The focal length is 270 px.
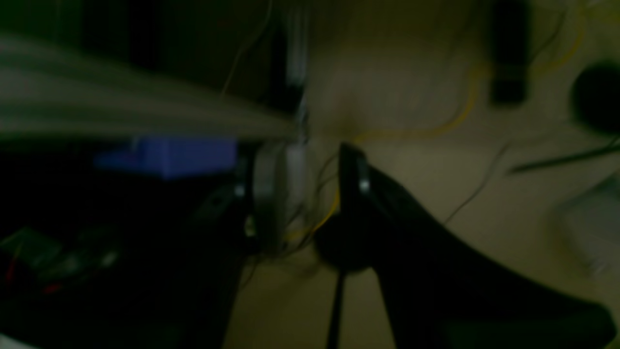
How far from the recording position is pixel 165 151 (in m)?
0.227
